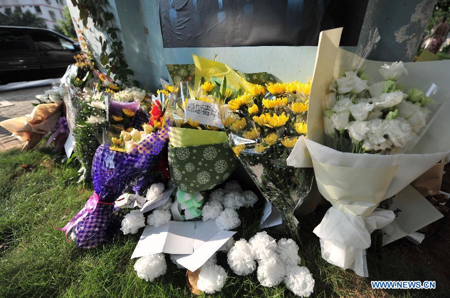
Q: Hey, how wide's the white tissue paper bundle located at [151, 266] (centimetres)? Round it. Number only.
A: 8
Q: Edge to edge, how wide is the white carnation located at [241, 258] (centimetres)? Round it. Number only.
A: 9
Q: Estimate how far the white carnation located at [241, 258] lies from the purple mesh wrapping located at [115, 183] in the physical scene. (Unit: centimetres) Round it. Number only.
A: 43
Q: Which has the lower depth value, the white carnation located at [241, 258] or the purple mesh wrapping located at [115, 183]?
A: white carnation
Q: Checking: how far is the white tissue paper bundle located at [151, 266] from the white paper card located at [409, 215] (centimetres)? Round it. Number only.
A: 71
